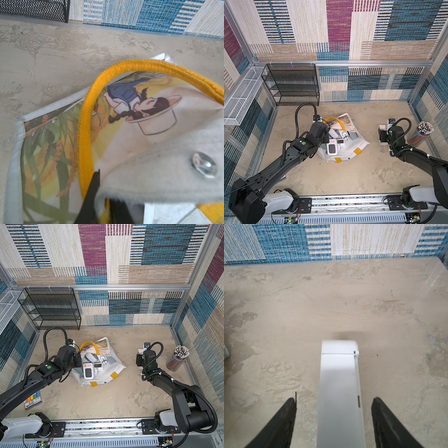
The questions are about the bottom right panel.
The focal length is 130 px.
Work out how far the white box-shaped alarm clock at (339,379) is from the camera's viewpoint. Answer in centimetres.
13.6 cm.
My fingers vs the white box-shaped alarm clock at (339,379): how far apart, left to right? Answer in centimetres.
0.5 cm to the right.
